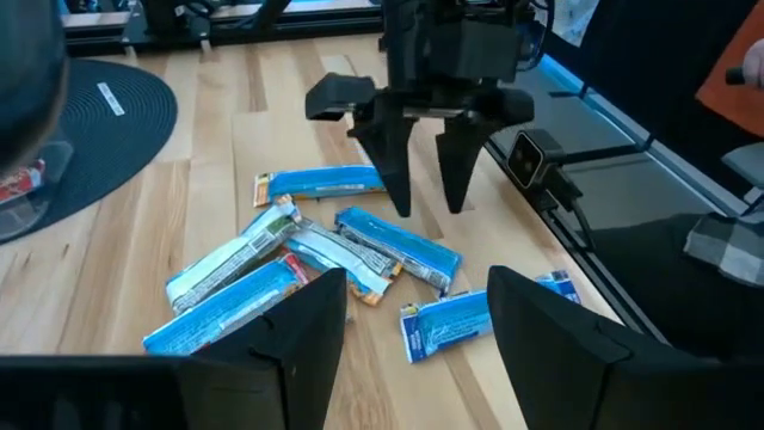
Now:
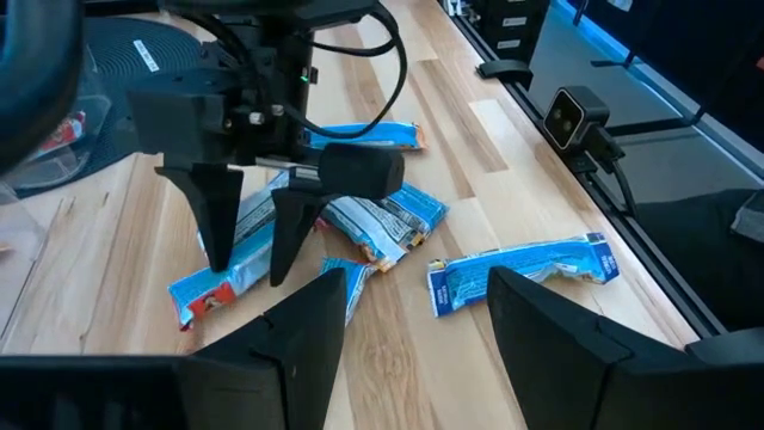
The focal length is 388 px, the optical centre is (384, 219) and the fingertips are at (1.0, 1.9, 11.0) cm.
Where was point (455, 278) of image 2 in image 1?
[427, 323]
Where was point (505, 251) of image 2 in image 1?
[475, 293]
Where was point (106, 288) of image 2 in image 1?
[64, 347]
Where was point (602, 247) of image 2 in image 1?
[566, 286]
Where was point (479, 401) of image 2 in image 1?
out of view
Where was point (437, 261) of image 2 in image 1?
[409, 306]
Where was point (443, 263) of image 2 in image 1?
[415, 307]
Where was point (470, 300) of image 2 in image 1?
[444, 344]
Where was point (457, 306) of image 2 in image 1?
[431, 351]
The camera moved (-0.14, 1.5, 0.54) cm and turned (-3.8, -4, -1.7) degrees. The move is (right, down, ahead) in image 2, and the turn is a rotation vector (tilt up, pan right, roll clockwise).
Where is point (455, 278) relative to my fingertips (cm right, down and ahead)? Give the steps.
Match in image 1: (427, 323)
Lens distortion: small
With the camera's turn undone = (427, 323) rotated by (3.8, 4, 1.7) degrees = (451, 298)
Shift in y = 298 - 278 = 20 px
Pixels from centre = 298 - 219 = 79 px
Depth = (focal length * move down - pixels from centre * move ahead) / shift = (388 * 1.5 - 79 * 0.54) / 20 = (582 - 42.66) / 20 = 539.34 / 20 = 27.0 cm
Right of the camera = (x - centre x) * depth / focal length = (455 - 384) * 27.0 / 388 = 4.9 cm
Down from the camera = (y - centre y) * depth / focal length = (278 - 219) * 27.0 / 388 = 4.1 cm
Offset = (right, down, depth) - fingertips = (4.9, 4.1, 27.0) - (1.0, 1.9, 11.0) = (3.9, 2.2, 16.0) cm
Would closing now pinch that exact spot? no
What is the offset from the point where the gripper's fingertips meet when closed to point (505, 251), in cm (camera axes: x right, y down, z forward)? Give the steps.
Match in image 1: (475, 293)
Lens distortion: small
With the camera's turn undone = (475, 293) rotated by (3.8, 4, 1.7) degrees = (501, 271)
Shift in y = 271 - 251 = 20 px
Pixels from centre = 271 - 219 = 52 px
Depth = (focal length * move down - pixels from centre * move ahead) / shift = (388 * 1.5 - 52 * 0.54) / 20 = (582 - 28.08) / 20 = 553.92 / 20 = 27.7 cm
Right of the camera = (x - centre x) * depth / focal length = (505 - 384) * 27.7 / 388 = 8.6 cm
Down from the camera = (y - centre y) * depth / focal length = (251 - 219) * 27.7 / 388 = 2.3 cm
Offset = (right, down, depth) - fingertips = (8.6, 2.3, 27.7) - (1.0, 1.9, 11.0) = (7.6, 0.4, 16.7) cm
Would closing now pinch that exact spot? no
